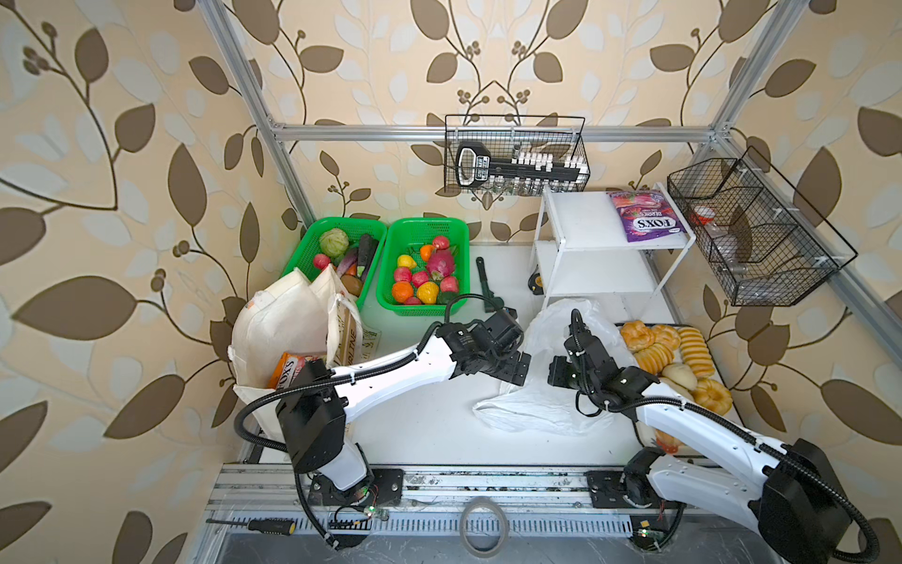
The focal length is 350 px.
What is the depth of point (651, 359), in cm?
89.2
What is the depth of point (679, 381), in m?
0.85
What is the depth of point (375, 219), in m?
1.18
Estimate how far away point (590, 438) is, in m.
0.82
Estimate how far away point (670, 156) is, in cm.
100.1
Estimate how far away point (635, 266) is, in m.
0.95
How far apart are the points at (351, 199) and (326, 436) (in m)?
0.86
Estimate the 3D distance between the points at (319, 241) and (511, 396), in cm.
78.3
